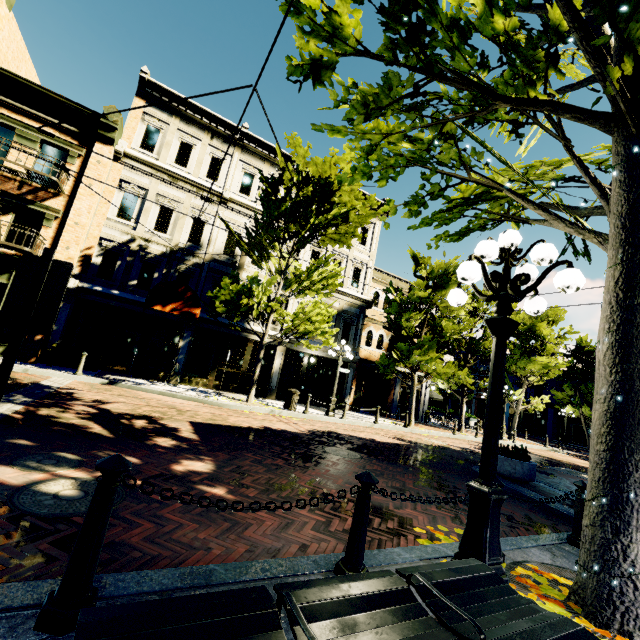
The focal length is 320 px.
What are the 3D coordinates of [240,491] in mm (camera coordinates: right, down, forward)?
(-1113, 2401, 4480)

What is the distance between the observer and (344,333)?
2053 cm

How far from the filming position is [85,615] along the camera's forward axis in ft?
3.90

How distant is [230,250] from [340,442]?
12.3 m

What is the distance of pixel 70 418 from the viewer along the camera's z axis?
6477 mm

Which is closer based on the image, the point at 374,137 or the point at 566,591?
the point at 566,591

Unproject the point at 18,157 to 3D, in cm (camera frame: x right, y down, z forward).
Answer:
(-1237, -667, 1312)

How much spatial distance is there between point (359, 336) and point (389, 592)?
63.2 ft

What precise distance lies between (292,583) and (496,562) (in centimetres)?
250

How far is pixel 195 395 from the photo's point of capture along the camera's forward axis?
509 inches

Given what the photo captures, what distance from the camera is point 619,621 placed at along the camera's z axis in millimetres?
2676

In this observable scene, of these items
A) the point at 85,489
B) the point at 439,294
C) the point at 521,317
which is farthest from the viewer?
the point at 521,317

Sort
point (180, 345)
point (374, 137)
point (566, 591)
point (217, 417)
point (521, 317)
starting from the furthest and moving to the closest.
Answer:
point (521, 317) → point (180, 345) → point (217, 417) → point (374, 137) → point (566, 591)

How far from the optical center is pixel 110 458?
196 centimetres

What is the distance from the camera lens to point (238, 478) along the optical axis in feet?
16.3

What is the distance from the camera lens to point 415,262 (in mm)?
19469

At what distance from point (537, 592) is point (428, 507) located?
2393 millimetres

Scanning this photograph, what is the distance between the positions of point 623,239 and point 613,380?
1302 mm

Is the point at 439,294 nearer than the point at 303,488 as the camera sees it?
No

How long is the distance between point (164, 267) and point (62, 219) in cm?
432

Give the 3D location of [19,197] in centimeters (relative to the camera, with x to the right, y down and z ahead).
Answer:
(-1210, -493, 1288)

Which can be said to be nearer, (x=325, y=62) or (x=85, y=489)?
(x=85, y=489)

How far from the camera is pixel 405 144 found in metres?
5.03
